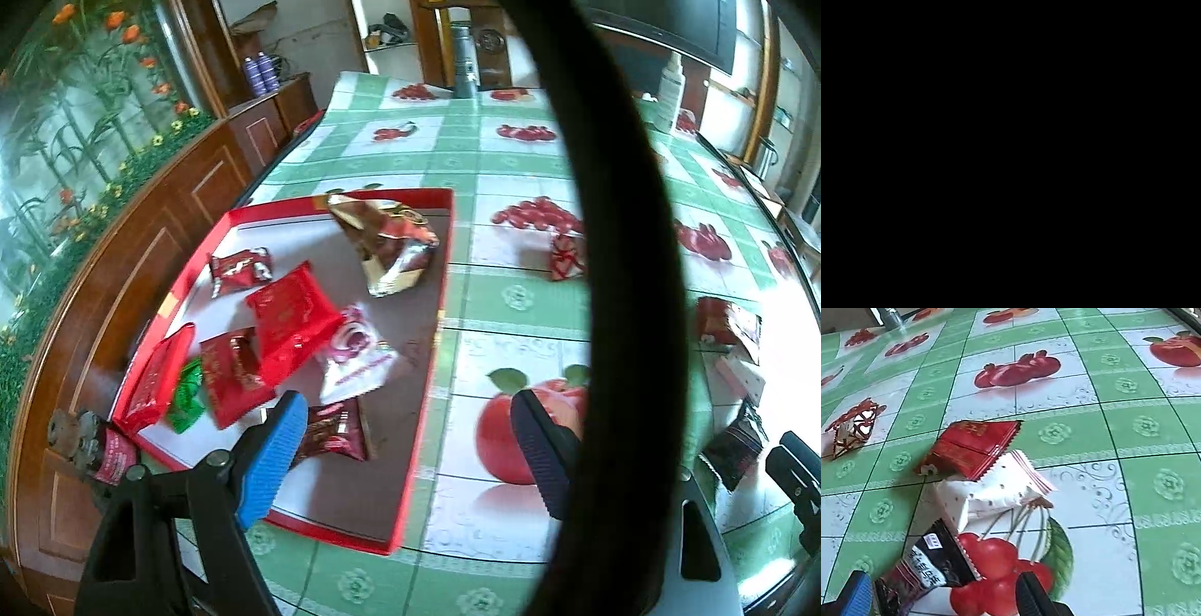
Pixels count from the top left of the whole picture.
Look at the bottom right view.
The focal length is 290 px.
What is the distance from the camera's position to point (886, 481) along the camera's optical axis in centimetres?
21.5

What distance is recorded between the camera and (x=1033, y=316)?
388 mm

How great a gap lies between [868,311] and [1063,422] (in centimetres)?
154.1

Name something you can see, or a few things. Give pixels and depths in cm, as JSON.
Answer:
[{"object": "black packet", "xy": [923, 582], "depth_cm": 12.2}, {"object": "small red-and-white patterned candy box", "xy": [855, 431], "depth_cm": 24.6}, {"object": "red packet", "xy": [974, 452], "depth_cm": 17.8}, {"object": "fruit-print tablecloth", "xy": [1111, 445], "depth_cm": 18.5}, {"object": "white pouch", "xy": [993, 492], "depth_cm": 15.3}]

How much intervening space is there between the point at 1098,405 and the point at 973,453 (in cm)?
10.6

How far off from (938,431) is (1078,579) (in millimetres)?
170

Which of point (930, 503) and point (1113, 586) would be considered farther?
point (930, 503)

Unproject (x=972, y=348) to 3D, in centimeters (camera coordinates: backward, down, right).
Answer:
(-35.3, -14.7, -4.3)

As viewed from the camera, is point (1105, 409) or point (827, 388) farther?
point (827, 388)

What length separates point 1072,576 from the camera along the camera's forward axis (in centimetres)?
13.2

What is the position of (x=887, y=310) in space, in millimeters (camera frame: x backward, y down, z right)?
(-573, -368, -264)

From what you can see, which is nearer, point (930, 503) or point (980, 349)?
point (930, 503)

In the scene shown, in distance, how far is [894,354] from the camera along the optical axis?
443 mm

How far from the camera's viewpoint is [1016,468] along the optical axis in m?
0.169

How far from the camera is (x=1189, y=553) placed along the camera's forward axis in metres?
0.123

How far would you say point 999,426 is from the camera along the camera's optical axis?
7.46 inches

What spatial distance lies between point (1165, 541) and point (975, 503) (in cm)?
10.3

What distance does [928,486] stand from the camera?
19.9 centimetres
